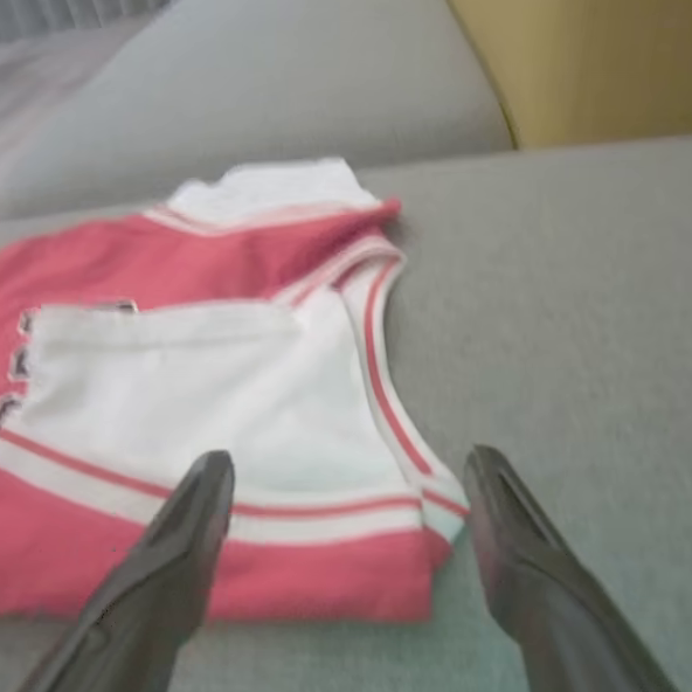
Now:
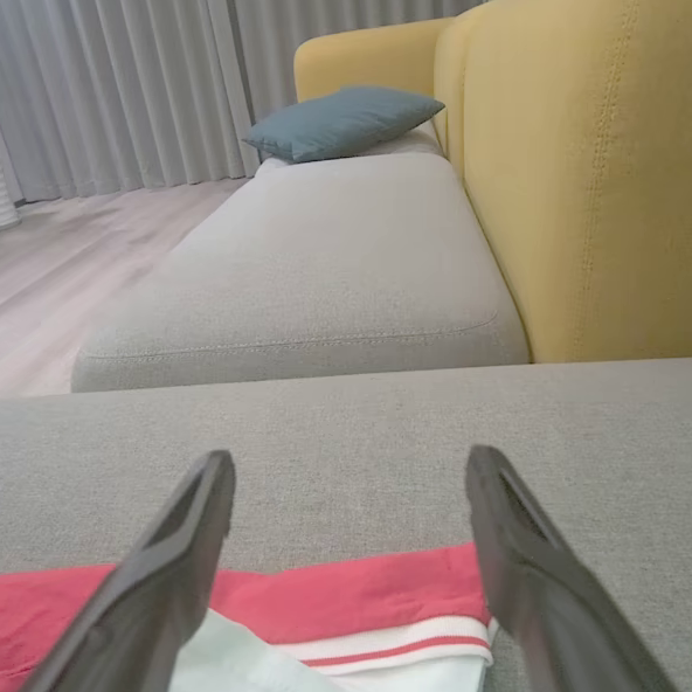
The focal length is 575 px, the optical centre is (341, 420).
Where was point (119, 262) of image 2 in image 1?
[54, 110]
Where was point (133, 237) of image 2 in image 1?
[67, 82]
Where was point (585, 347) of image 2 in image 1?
[577, 137]
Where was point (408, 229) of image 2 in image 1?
[372, 22]
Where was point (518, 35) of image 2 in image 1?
out of view
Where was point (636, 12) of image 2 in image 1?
out of view
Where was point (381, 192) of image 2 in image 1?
out of view
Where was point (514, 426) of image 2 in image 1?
[498, 204]
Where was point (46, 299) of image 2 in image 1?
out of view
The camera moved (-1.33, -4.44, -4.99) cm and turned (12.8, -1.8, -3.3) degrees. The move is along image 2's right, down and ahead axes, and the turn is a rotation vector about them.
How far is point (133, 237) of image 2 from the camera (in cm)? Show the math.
Match in image 1: (67, 82)
Lens distortion: small
Without the rotation = (67, 82) rotated by (-12.8, 1.8, 3.3) degrees = (128, 228)
Shift in y = 228 − 237 = -9 px, too small to triangulate
Estimated depth ≈ 266.4 cm
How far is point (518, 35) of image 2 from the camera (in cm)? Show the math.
Match in image 1: out of view, so can't triangulate
Estimated depth ≈ 74.5 cm
